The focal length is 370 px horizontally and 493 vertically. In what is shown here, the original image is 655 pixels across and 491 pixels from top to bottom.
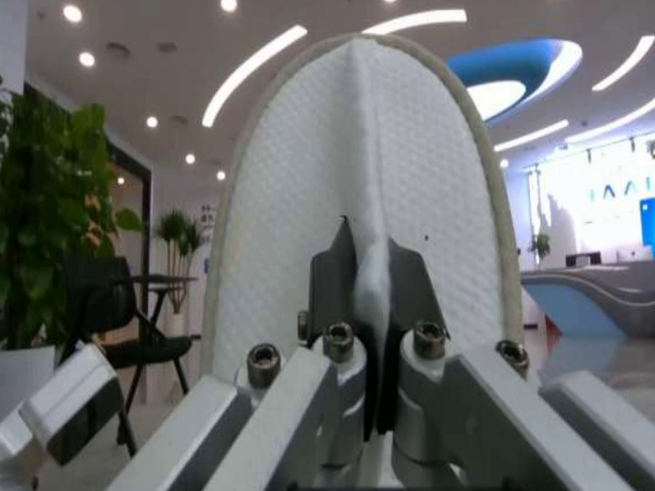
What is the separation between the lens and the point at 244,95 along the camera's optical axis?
4.63 m

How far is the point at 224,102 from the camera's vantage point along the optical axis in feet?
15.52

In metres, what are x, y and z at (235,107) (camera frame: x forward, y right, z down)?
(4.861, -1.220, -1.370)

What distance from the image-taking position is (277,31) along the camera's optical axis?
12.227 feet

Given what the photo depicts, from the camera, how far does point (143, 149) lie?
5752 mm

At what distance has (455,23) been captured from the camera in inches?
148.54

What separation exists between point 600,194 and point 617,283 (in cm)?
119.2

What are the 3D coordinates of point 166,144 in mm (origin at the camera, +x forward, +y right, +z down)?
(5638, -2476, -1161)

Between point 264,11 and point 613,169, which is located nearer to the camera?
point 264,11

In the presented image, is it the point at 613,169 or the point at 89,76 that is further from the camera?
the point at 613,169

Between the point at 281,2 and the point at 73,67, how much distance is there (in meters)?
2.45

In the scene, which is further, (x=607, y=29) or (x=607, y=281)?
(x=607, y=281)

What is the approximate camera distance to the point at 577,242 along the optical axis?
6.14m

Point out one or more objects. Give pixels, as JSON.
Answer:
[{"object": "slipper", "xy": [356, 161]}]

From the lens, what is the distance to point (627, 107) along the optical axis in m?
5.30

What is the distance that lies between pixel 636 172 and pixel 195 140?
22.493 ft

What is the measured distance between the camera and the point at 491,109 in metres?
5.15

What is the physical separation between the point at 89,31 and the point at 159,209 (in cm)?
288.4
